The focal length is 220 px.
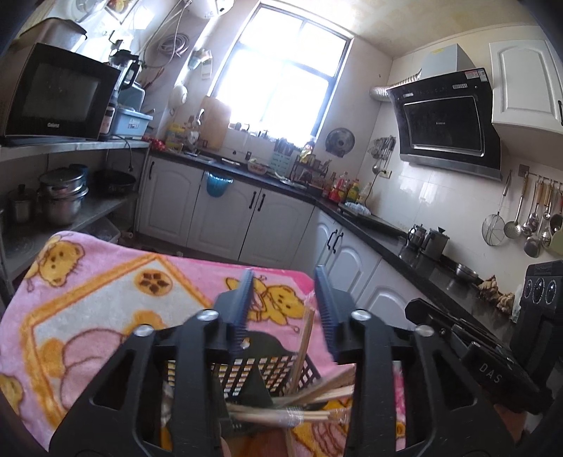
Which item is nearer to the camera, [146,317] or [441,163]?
[146,317]

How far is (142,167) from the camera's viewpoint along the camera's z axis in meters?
1.21

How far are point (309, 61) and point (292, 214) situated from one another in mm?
1685

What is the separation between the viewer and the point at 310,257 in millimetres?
1438

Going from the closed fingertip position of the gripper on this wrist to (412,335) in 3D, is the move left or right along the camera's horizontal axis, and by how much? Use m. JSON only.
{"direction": "right", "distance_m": 0.050}

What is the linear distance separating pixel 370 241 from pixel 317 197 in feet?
2.62

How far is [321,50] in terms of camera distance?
5.858 feet

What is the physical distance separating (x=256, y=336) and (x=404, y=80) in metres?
2.33

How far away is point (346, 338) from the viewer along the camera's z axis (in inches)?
2.70

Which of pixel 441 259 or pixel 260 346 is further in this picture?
pixel 441 259

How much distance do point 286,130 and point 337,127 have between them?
507 millimetres

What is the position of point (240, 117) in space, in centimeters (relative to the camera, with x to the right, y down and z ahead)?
(-38.3, -101.0, 186.3)

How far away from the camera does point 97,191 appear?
917mm

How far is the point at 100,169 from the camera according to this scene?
108.0 cm

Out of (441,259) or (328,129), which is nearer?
(441,259)

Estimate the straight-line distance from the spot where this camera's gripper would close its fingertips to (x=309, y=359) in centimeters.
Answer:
16.7

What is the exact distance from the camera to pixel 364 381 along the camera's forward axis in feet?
0.15

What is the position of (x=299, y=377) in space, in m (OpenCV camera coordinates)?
(0.024, 0.195, 0.225)

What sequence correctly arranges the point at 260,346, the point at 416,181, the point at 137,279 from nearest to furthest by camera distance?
the point at 260,346, the point at 137,279, the point at 416,181

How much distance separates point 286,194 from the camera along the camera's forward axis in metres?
1.50

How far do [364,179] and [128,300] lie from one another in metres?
2.07

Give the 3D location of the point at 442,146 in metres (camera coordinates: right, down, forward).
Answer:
(1.009, -0.486, 1.010)

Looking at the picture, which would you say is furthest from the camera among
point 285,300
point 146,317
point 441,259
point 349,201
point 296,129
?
point 296,129

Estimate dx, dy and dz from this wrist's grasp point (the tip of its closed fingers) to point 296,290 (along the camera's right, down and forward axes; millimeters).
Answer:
(47, 157, 483)

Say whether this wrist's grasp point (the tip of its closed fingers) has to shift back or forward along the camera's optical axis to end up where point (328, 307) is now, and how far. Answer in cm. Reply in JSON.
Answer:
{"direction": "back", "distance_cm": 4.5}

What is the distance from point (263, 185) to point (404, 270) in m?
1.05

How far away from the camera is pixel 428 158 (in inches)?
45.72
